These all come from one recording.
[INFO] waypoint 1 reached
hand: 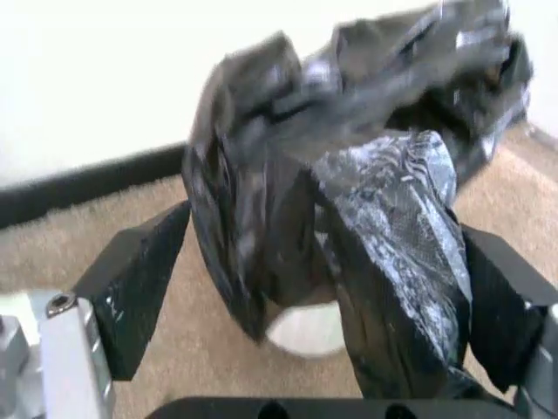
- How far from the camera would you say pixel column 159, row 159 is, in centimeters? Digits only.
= 51.9
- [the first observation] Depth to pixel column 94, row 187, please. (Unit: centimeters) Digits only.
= 47.9
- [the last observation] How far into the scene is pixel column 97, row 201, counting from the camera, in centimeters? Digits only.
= 48.8
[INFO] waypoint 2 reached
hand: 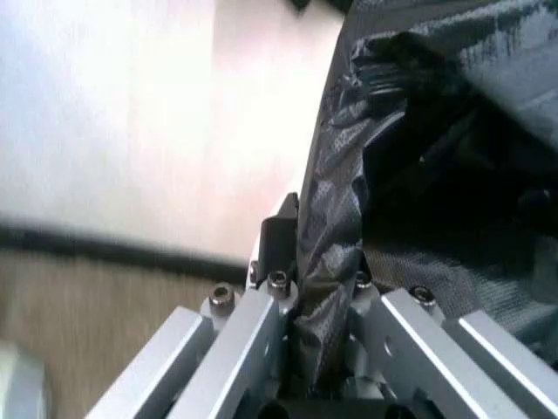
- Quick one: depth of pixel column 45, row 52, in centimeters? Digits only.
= 31.2
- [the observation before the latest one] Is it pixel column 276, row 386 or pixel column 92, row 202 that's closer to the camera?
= pixel column 276, row 386
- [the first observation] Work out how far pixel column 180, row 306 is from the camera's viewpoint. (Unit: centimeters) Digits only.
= 39.9
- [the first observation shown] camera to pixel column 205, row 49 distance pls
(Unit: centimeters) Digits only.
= 47.1
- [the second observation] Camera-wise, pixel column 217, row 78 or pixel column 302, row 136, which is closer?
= pixel column 217, row 78
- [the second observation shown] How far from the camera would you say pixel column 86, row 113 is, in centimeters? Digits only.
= 35.3
